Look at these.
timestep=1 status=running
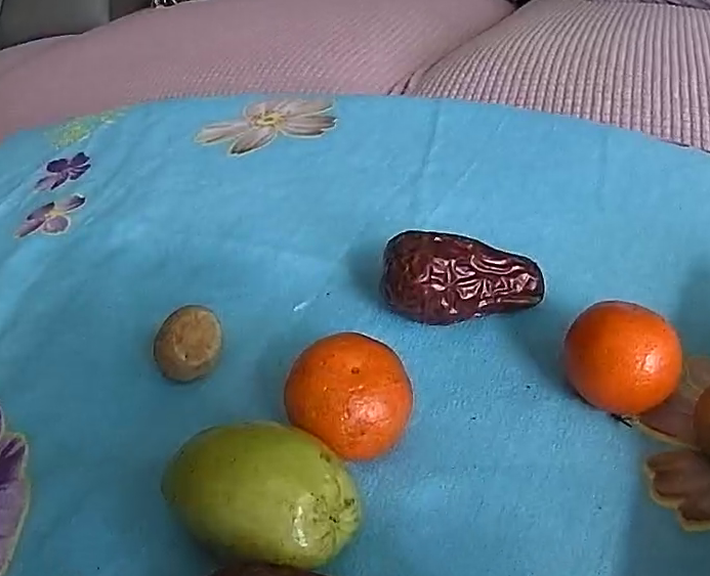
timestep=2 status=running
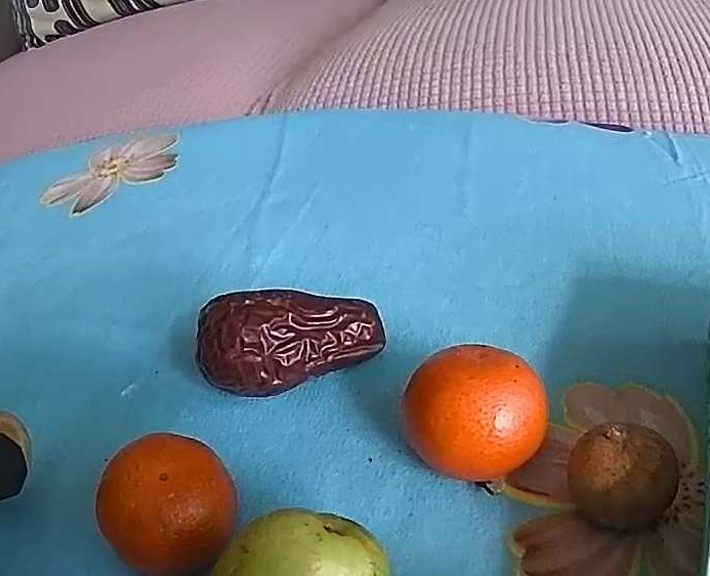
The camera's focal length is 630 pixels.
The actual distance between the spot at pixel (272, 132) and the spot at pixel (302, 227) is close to 0.098 m.
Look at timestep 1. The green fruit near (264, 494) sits 0.133 m from the camera.
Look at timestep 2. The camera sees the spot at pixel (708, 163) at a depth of 0.249 m.
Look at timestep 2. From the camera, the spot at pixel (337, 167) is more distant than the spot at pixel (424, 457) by 0.137 m.
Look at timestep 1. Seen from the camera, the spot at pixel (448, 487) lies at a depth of 0.159 m.
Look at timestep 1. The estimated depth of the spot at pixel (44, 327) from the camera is 0.246 m.
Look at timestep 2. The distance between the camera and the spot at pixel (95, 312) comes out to 0.237 m.
